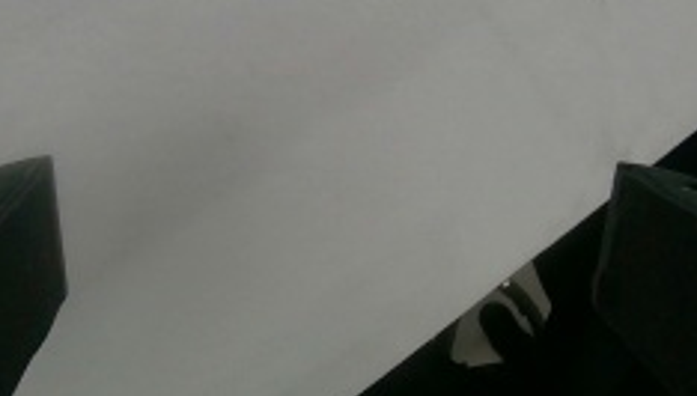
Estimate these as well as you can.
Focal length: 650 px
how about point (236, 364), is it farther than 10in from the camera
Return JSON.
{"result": false}
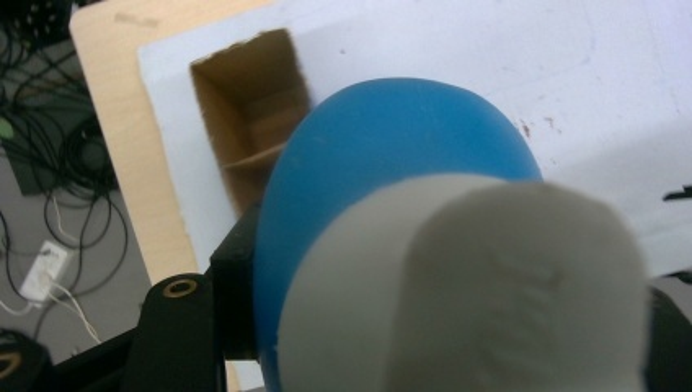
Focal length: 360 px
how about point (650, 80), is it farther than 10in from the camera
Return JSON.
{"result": true}
